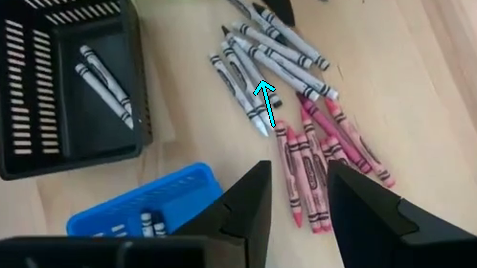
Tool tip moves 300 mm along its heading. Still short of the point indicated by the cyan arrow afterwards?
Nope
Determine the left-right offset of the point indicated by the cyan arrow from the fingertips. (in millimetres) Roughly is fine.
Left by 19 mm
